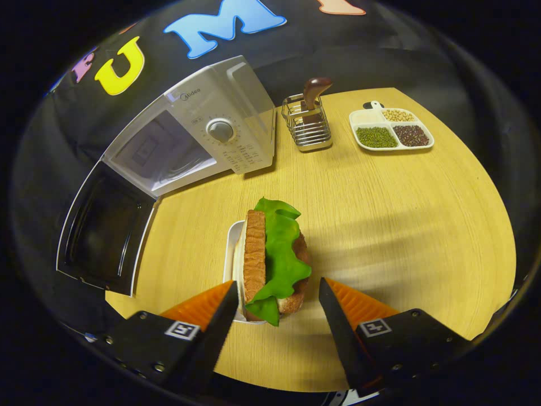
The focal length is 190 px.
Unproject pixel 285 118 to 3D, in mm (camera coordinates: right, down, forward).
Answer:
(25, -161, 270)

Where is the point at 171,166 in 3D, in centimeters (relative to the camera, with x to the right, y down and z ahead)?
(-29.0, -12.2, 46.2)

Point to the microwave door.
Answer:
(105,230)

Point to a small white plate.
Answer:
(231, 248)

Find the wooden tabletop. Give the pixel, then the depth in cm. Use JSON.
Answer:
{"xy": [412, 237], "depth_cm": 17.8}

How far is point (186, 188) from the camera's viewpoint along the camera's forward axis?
18.24 inches

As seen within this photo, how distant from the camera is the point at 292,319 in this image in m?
0.19

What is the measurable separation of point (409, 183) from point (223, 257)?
33.5cm

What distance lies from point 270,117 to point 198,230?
1.084ft

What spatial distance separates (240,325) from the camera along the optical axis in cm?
21.1

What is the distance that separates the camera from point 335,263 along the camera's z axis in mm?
211

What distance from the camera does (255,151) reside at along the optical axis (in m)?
0.30

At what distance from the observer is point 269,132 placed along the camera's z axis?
1.136 feet

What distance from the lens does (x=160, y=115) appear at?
9.83 inches

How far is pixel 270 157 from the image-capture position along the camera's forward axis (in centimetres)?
32.1

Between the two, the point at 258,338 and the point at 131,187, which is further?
the point at 131,187

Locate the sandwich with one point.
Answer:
(271,263)

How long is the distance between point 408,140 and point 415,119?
7.9 cm

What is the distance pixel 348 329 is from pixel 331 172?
0.27 meters

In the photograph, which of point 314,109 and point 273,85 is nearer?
point 314,109

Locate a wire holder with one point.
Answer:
[307,127]

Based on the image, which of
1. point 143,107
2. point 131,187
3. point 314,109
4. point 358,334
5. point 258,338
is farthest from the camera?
point 143,107

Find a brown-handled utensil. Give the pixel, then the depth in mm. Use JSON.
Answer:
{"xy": [314, 90], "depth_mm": 169}
